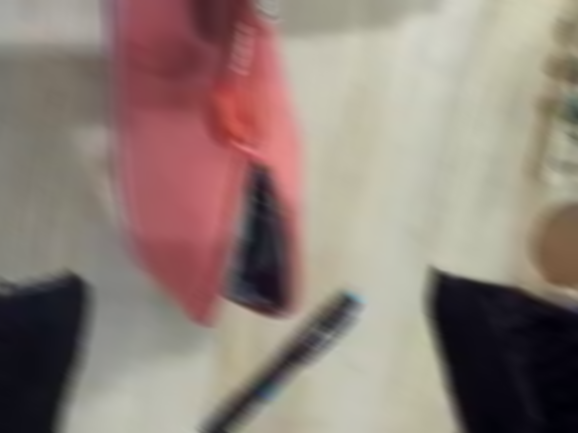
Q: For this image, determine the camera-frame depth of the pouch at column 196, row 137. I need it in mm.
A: 352 mm
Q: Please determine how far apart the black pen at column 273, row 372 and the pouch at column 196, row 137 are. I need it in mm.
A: 189 mm
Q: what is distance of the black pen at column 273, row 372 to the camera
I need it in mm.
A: 475 mm
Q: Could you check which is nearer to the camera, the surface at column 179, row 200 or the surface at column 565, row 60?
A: the surface at column 179, row 200
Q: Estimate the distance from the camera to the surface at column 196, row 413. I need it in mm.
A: 466 mm
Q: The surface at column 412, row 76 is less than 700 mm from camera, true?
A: yes
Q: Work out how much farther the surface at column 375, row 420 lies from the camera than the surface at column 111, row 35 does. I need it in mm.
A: 139 mm
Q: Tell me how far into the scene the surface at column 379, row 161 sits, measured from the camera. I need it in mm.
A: 472 mm
